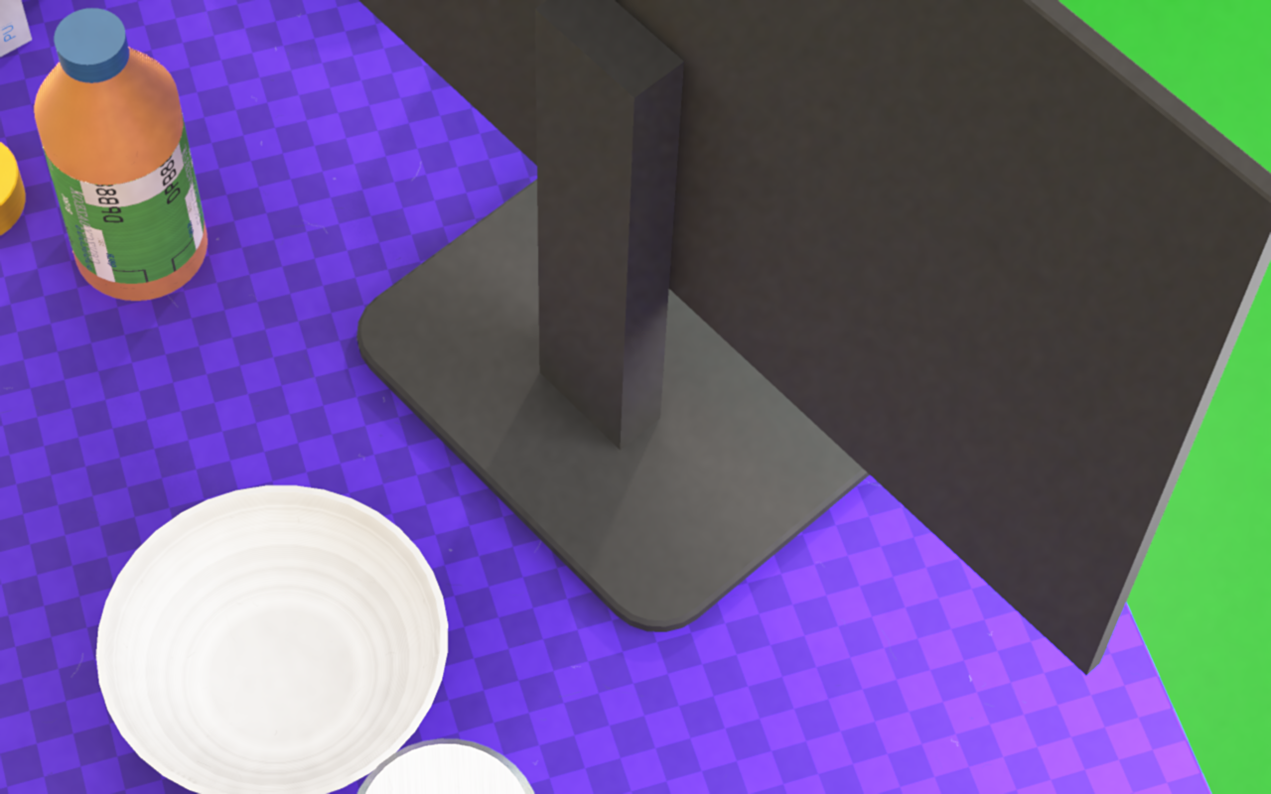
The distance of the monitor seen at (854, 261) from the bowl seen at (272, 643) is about 34.1 cm.
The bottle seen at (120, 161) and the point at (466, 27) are 16.5 cm apart.
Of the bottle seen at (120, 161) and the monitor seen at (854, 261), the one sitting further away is the bottle.
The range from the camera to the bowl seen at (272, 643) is 118.4 cm.
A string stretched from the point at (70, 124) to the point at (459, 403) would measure 21.5 cm.
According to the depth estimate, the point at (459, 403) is 123.9 cm from the camera.
